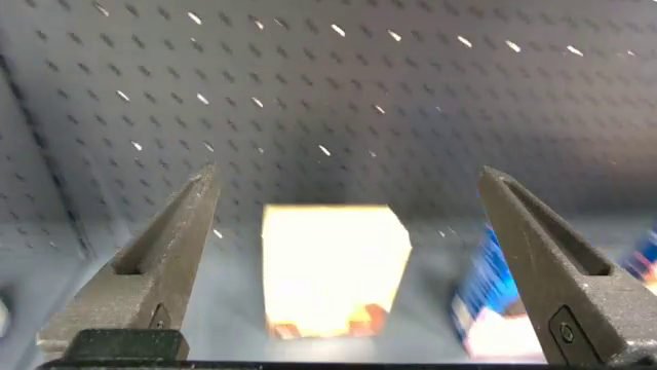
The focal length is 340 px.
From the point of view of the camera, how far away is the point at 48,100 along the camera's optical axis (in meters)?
0.318

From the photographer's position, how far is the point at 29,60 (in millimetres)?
299

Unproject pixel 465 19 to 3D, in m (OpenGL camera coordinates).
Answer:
(0.137, 0.164, -0.328)

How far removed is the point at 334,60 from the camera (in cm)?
33.7

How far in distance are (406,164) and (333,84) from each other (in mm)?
140

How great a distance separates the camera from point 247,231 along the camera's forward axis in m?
0.441

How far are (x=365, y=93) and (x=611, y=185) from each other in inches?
15.59

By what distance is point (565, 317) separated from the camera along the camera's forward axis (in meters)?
0.077

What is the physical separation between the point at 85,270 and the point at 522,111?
1.873 ft

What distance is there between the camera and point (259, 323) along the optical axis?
0.385m

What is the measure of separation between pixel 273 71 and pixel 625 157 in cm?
47.6

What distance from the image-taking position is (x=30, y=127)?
0.328 metres

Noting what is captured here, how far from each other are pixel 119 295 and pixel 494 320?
358mm

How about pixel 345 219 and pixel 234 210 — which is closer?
pixel 345 219

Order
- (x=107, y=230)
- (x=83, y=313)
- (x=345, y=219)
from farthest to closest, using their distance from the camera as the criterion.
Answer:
(x=107, y=230) → (x=345, y=219) → (x=83, y=313)

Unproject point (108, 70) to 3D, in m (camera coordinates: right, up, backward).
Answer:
(-0.205, 0.108, -0.311)

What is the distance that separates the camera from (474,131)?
0.401 metres

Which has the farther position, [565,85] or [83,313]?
[565,85]

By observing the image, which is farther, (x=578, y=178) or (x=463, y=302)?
(x=578, y=178)

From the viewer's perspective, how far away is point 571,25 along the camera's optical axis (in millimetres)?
338

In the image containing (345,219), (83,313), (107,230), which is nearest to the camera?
(83,313)

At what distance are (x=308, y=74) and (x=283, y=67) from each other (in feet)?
0.085

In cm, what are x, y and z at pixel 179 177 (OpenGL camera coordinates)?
(-16.7, 0.9, -37.8)
